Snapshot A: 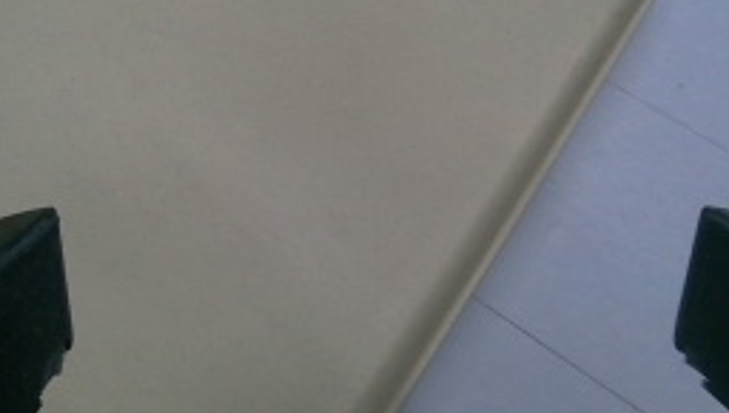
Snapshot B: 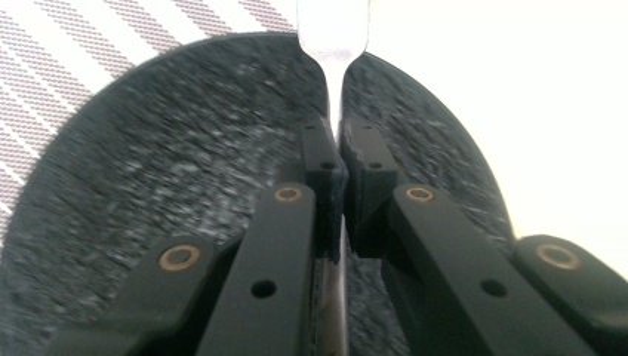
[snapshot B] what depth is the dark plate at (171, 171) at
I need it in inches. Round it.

5 inches

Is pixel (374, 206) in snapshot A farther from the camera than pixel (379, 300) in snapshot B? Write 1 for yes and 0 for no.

1

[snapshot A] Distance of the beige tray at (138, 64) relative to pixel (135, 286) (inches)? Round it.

3 inches

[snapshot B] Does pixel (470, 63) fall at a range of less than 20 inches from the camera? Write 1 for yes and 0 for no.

1

